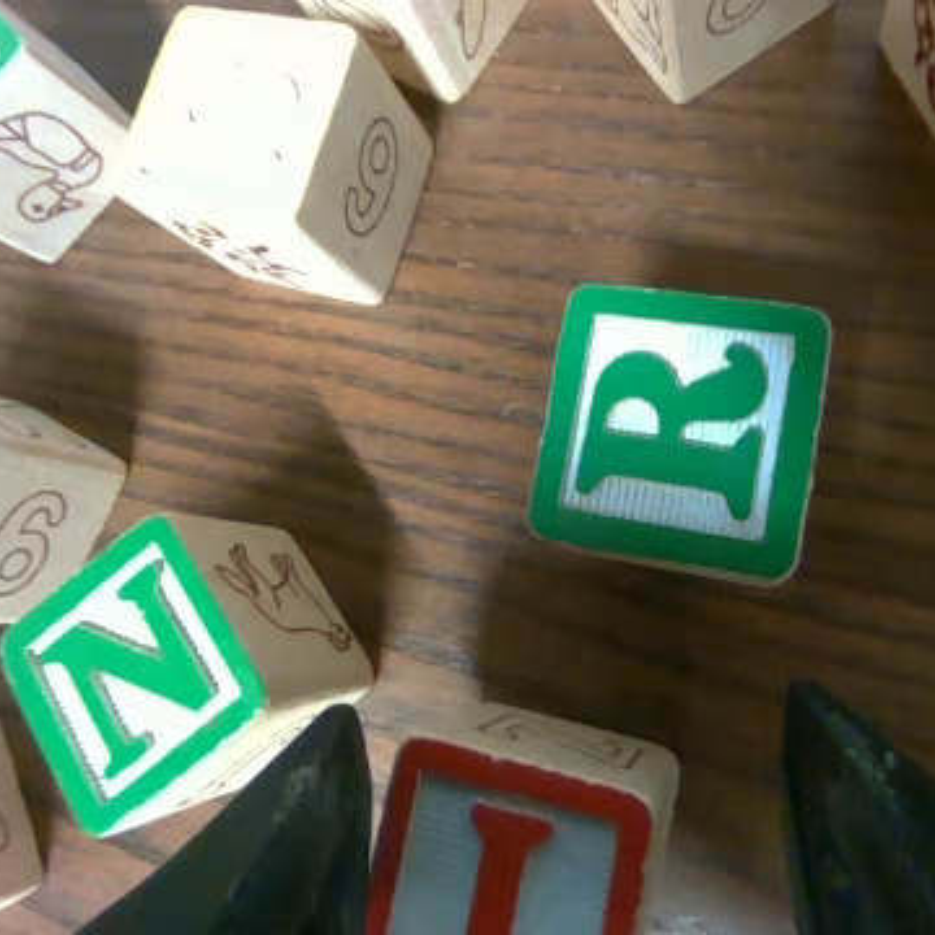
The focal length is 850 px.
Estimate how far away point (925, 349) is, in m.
0.117
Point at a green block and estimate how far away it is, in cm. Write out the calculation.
Position in the image: (673, 481)
Endpoints: (658, 565), (705, 297)
Size in the image = √((705 - 658)² + (565 - 297)²) = 272 px
Actual size ≈ 3.0 cm
Distance from the camera = focal length × actual size / size in the image = 850 × 3.0 / 272 = 9.4 cm
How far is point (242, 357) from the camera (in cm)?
14.2
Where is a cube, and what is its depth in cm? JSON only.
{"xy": [177, 663], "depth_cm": 10.1}
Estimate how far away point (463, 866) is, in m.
0.089
